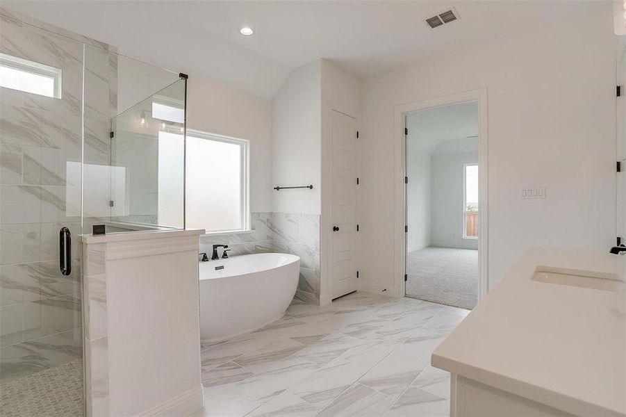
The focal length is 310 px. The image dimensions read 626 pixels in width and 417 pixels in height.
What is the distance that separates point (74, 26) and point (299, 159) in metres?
2.28

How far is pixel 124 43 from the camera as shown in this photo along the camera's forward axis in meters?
2.67

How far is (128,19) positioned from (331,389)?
3168mm

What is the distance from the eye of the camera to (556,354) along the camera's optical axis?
568 millimetres

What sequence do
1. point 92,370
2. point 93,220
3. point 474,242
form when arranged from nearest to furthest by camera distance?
point 92,370 < point 93,220 < point 474,242

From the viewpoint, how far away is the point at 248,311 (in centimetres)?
269

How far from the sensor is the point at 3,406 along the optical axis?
1762mm

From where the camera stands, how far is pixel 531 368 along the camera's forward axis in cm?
53

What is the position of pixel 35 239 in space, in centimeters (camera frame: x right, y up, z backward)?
(-197, -22, -221)

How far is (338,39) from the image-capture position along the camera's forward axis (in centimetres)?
311

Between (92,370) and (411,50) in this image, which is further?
(411,50)

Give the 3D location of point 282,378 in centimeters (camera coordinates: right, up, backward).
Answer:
(-20, -112, -206)

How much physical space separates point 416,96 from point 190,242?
306cm

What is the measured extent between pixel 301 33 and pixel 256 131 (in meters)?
1.30

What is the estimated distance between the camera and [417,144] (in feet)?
24.4

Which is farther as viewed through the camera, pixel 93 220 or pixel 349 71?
pixel 349 71

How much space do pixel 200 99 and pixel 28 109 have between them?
4.85 feet

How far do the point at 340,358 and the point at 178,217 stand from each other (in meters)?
1.53

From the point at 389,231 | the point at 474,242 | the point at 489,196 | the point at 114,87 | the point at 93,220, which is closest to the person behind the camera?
the point at 93,220

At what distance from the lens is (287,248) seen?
3.86 meters

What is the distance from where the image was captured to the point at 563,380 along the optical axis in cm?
49

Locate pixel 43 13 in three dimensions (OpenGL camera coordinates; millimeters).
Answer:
(-1951, 1410, -2254)
